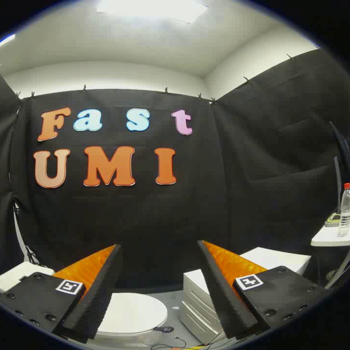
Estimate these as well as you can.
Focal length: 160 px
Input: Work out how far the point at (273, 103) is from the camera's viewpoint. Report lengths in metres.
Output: 0.944
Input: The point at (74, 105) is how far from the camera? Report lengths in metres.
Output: 1.096
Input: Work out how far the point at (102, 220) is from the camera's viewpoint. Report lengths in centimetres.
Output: 103.3
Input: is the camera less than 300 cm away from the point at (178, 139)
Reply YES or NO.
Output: YES.
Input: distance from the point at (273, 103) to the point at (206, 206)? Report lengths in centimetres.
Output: 111.7
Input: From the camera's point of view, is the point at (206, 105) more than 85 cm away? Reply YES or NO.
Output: YES.
